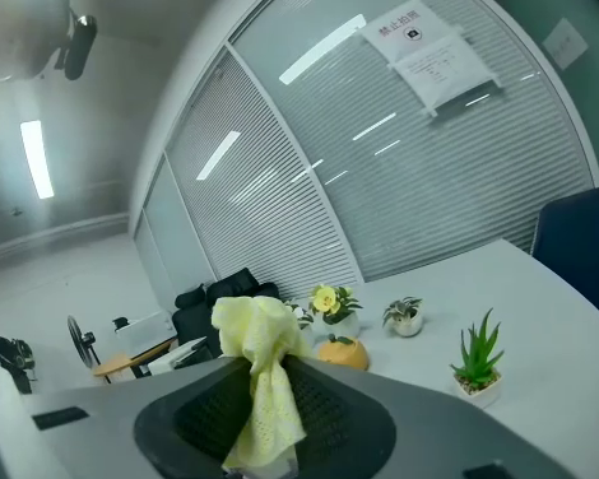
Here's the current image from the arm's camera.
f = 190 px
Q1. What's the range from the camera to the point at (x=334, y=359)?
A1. Around 31.0 cm.

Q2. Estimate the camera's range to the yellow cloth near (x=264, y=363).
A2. Around 9.1 cm.

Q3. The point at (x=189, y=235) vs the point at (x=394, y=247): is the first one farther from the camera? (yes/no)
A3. Yes.

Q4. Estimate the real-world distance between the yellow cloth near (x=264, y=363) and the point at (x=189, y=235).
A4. Around 180.0 cm.

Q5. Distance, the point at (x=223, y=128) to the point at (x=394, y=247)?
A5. Around 121.5 cm.

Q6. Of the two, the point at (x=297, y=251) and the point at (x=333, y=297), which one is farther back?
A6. The point at (x=297, y=251).

